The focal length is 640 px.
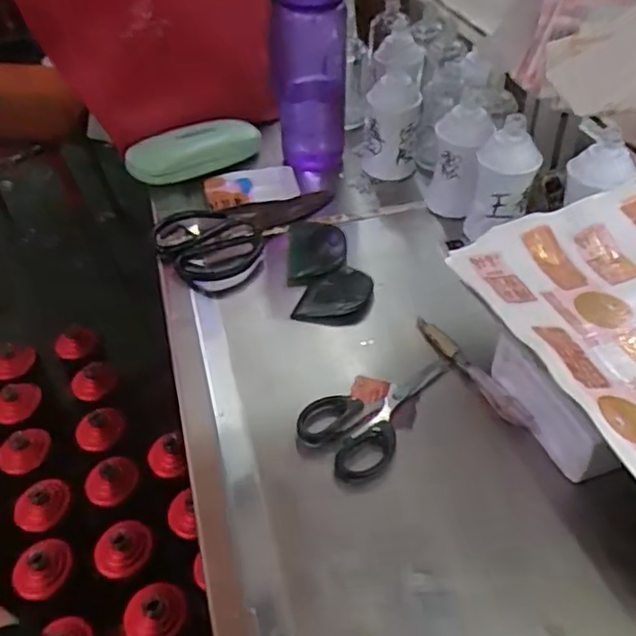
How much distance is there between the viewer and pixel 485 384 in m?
0.47

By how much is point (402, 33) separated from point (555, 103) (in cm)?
26.0

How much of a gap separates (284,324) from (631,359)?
0.26 meters

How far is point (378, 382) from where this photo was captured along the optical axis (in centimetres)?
48.3

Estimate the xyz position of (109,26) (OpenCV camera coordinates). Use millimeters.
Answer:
(-217, -304, 663)

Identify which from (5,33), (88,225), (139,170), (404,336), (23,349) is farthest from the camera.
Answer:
(5,33)

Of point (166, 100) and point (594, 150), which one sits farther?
point (166, 100)

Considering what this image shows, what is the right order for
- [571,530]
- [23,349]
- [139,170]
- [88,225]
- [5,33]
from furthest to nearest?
[5,33], [88,225], [23,349], [139,170], [571,530]

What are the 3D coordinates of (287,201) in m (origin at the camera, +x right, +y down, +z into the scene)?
(-0.032, -0.120, 0.653)

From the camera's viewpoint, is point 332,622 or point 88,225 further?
point 88,225

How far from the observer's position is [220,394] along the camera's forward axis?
0.47m

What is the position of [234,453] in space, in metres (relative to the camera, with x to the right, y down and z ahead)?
(-0.057, 0.093, 0.436)

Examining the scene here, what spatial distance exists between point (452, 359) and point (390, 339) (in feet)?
0.17

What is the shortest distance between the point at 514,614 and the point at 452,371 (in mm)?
186

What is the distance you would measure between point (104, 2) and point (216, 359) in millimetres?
414

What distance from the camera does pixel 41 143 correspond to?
1.27m

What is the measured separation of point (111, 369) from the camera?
1115 mm

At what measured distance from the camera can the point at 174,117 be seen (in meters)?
0.74

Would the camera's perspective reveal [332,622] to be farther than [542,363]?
No

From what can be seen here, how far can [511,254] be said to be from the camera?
50.3 centimetres

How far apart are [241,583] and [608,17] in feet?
1.49

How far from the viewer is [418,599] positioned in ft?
1.21

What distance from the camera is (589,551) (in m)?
0.39
